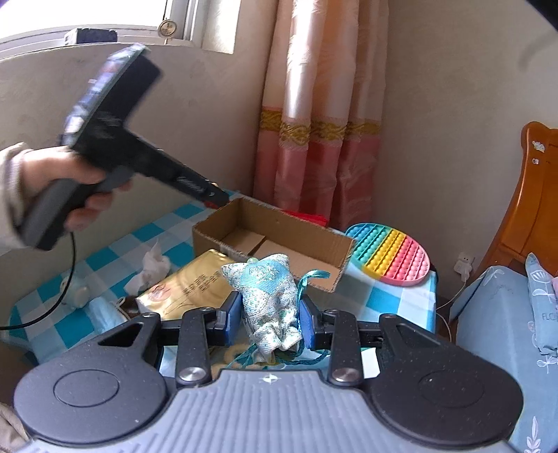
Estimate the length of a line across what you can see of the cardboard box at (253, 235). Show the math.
Actual size ≈ 24.9 cm
Edge pixels: (202, 221), (348, 261)
Apparent size = sqrt((348 - 202)^2 + (261 - 221)^2) = 151 px
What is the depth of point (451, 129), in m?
0.804
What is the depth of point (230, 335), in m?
0.097
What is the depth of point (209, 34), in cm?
48.8
